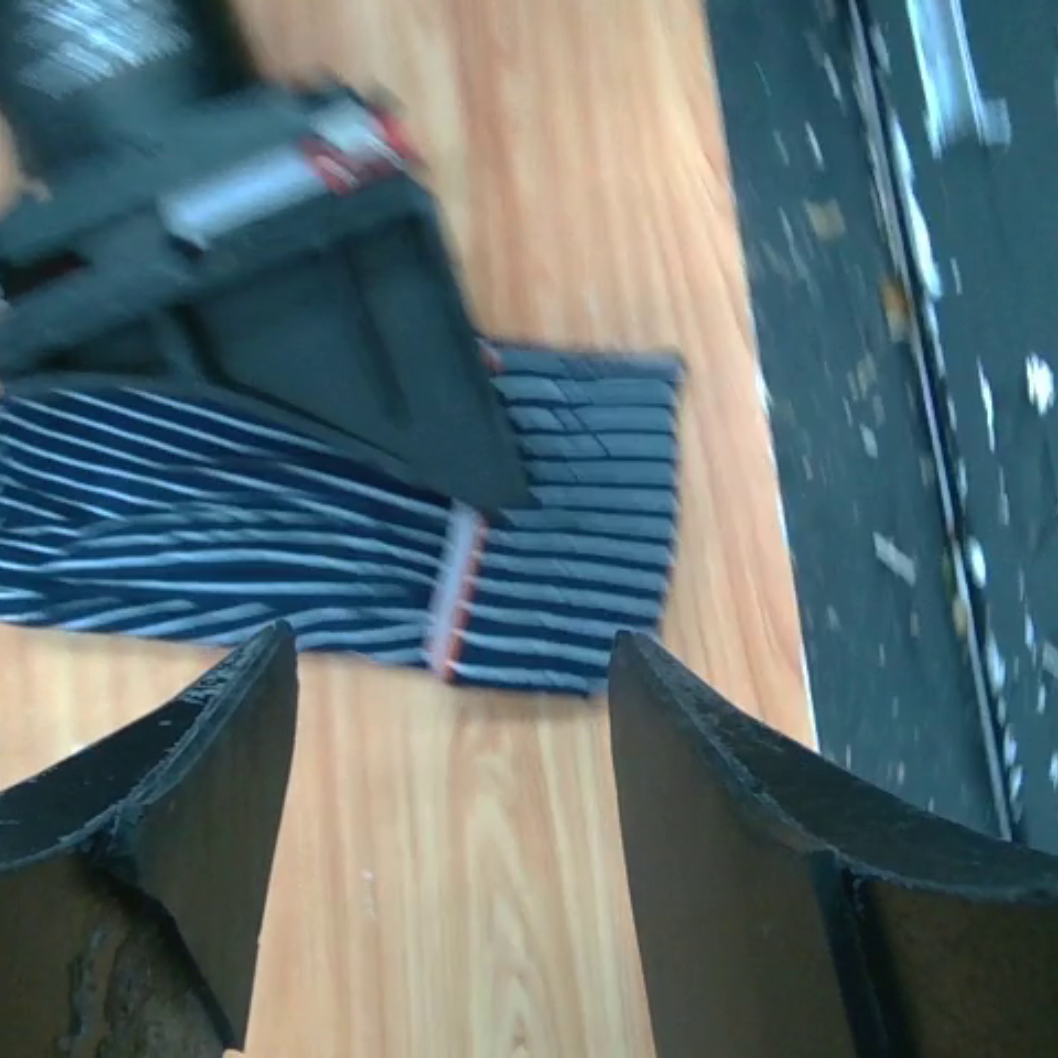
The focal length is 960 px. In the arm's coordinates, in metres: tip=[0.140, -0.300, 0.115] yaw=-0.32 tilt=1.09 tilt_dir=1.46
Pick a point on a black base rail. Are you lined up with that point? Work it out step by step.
Black base rail: at (1054, 441)
Going straight down, the gripper lands at: (589, 665)
Offset right in the image ≈ 0.106 m
Offset up in the image ≈ 0.050 m
Image right, in the arm's axes = (cos(yaw), sin(yaw)) = (cos(-0.32), sin(-0.32)) = (0.949, -0.315)
Image up, in the arm's axes = (-sin(yaw), cos(yaw)) = (0.315, 0.949)
Move = offset right * image right + offset up * image up = 0.106 * (0.949, -0.315) + 0.050 * (0.315, 0.949) = (0.116, 0.014) m
Target = tip + move = (0.140, -0.300) + (0.116, 0.014) = (0.256, -0.286) m
Length of the move = sqrt(0.116^2 + 0.014^2) = 0.117 m
Lined up (within 0.02 m)? 0.117 >= 0.02, so no
